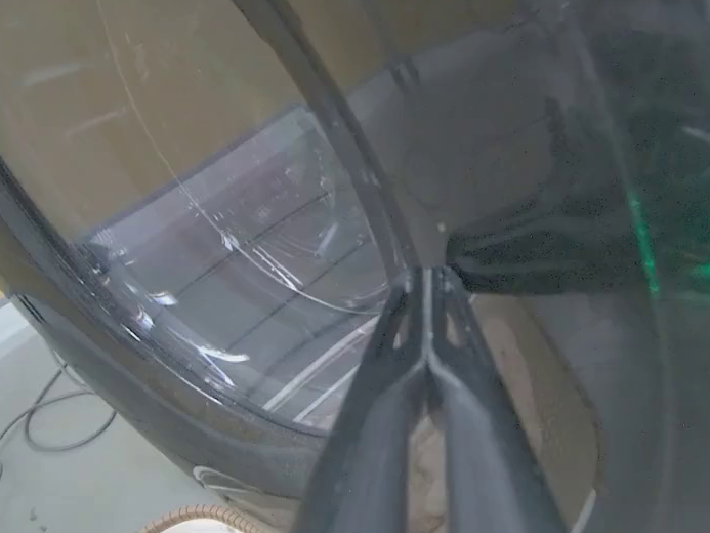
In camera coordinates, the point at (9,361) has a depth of 40 inches.
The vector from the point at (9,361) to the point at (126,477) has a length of 17 inches.
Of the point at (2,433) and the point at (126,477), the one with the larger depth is the point at (2,433).
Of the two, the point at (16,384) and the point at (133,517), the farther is the point at (16,384).
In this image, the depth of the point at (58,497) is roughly 29 inches.
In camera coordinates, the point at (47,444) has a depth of 32 inches.
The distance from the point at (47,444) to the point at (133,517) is 9 inches.
